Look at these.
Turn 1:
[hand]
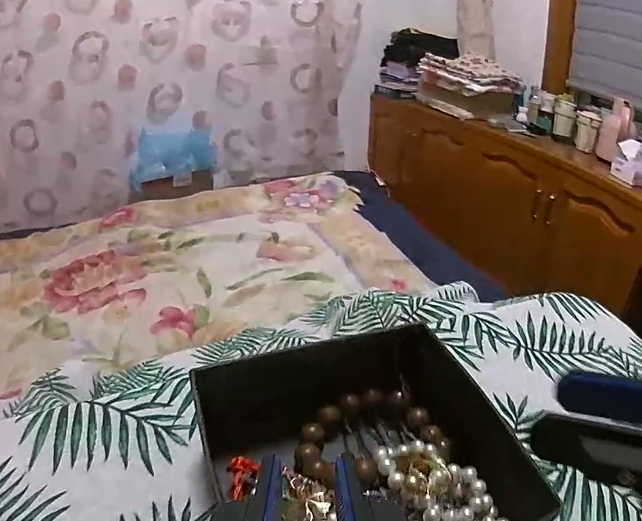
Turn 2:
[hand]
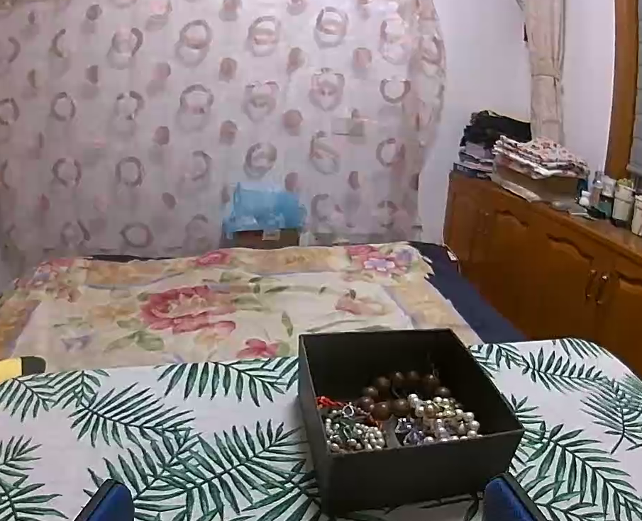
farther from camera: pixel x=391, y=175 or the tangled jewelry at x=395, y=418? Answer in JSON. {"result": "pixel x=391, y=175"}
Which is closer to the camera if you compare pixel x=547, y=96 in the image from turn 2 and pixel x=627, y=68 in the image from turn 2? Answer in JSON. {"result": "pixel x=627, y=68 in the image from turn 2"}
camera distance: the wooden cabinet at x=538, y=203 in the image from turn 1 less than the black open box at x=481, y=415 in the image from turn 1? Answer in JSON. {"result": false}
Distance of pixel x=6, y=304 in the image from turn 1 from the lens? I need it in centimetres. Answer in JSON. {"result_cm": 83.5}
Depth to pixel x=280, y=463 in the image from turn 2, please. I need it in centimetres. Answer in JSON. {"result_cm": 27.5}
